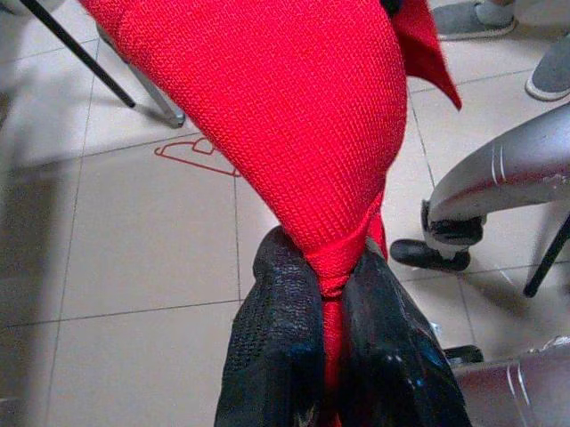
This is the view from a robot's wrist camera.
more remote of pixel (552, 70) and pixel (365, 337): pixel (552, 70)
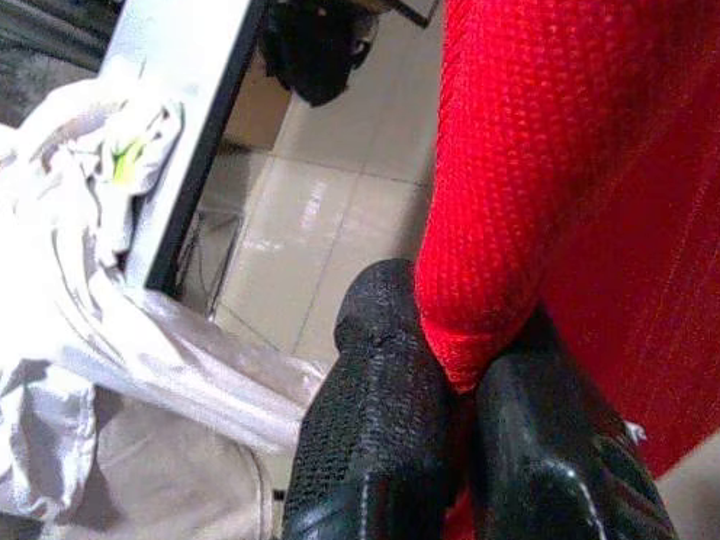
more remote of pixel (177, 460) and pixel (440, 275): pixel (177, 460)
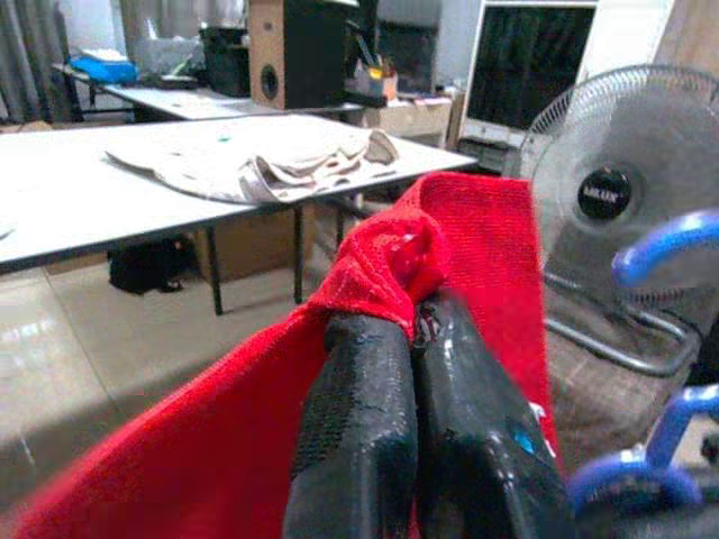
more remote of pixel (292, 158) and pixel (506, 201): pixel (292, 158)
